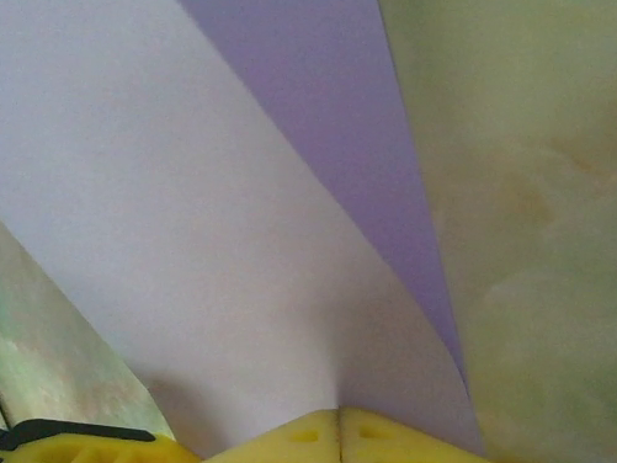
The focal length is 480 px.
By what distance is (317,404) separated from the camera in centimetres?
9.5

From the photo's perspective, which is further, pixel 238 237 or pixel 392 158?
pixel 238 237

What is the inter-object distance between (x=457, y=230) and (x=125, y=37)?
0.254 feet

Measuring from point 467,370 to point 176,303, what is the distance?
73 millimetres

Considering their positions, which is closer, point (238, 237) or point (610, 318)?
point (610, 318)

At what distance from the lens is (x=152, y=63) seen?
9.7cm

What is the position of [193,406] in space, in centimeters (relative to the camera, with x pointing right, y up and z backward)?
(-3.1, -4.8, -13.0)

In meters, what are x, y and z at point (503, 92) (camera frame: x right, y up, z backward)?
(0.025, 0.018, -0.060)

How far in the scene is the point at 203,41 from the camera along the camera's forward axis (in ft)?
0.287

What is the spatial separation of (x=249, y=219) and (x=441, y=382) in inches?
1.78

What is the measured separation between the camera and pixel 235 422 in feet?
0.388

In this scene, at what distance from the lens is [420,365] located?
77 millimetres

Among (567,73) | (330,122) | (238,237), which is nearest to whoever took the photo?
(567,73)

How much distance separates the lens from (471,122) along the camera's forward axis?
6.4 cm

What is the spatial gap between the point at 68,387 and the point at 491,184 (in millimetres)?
197

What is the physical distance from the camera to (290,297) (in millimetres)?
91

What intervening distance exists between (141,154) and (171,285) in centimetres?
3.2

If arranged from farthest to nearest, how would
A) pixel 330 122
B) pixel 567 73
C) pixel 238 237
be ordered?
pixel 238 237 → pixel 330 122 → pixel 567 73

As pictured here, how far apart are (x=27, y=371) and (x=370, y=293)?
0.220m

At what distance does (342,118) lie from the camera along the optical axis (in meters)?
0.074

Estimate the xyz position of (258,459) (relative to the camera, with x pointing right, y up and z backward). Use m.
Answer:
(-0.008, -0.034, -0.071)

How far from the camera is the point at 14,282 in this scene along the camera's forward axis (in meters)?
0.214
